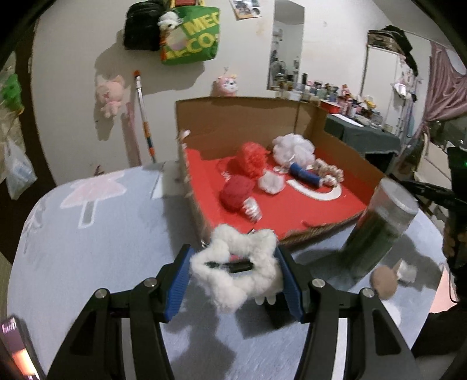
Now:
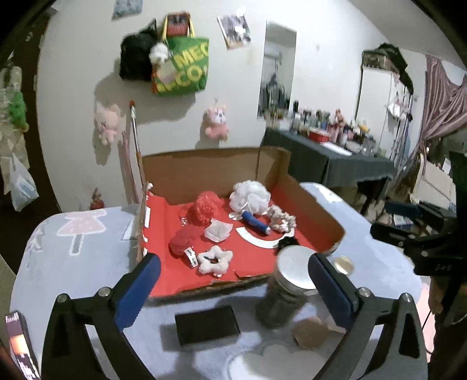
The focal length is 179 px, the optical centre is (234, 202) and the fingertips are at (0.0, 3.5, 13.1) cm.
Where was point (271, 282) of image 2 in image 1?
[367, 219]
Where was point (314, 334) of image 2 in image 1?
[389, 281]
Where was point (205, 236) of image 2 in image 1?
[259, 187]
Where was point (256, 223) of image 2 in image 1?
[306, 175]
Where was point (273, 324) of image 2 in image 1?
[359, 273]
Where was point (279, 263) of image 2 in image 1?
[388, 193]
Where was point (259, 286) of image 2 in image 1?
[330, 237]
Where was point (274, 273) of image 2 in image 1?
[373, 209]
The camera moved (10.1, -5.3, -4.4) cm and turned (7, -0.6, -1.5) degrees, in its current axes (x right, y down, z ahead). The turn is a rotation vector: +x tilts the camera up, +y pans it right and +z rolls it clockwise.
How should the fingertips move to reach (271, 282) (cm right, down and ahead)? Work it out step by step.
Same point in image 1: (367, 219)
Lens distortion: too large to triangulate
Depth by eye: about 18.3 cm
Right of the camera: about 4.2 cm
Down from the camera: about 8.8 cm
Offset = (right, down, depth) - fingertips = (4.2, 8.8, 18.3) - (0.0, 3.5, 13.1) = (4.2, 5.3, 5.2) cm
Between the fingers? no
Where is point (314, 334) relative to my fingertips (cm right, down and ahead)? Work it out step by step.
Same point in image 1: (389, 281)
Lens distortion: too large to triangulate
Depth by eye: about 19.1 cm
Right of the camera: about 11.7 cm
Down from the camera: about 19.2 cm
Offset = (right, down, depth) - fingertips = (11.7, 19.2, 19.1) - (0.0, 3.5, 13.1) = (11.7, 15.7, 6.0) cm
Between the fingers? no
